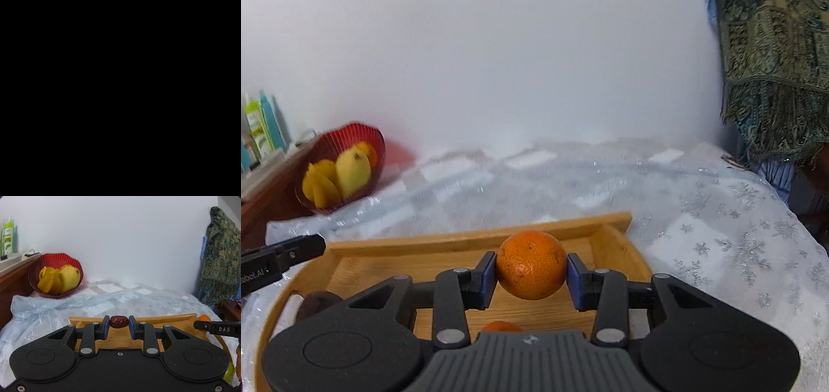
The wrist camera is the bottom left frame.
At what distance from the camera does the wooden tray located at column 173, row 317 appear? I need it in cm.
About 28.8 cm.

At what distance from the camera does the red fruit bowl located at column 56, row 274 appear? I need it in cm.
About 28.7 cm.

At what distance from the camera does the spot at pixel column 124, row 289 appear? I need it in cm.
About 49.5 cm.

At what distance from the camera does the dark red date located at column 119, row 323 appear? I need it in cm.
About 13.5 cm.

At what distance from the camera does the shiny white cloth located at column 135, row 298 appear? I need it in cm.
About 41.6 cm.

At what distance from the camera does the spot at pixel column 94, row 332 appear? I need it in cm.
About 8.5 cm.

